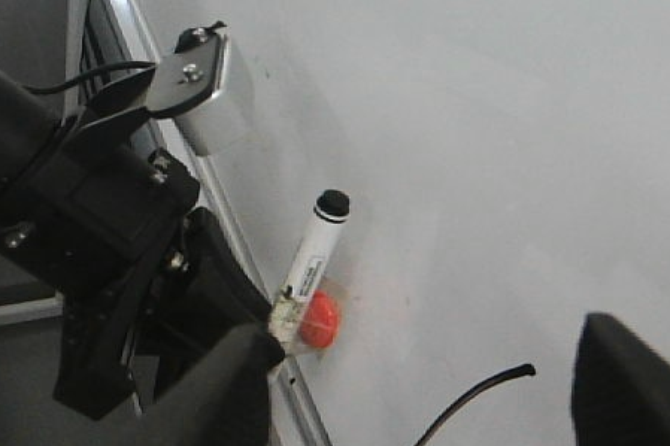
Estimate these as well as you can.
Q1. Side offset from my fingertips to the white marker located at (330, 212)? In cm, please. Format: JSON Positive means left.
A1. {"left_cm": 4.1}

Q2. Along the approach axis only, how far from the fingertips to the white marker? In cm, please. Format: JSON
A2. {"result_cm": 19.9}

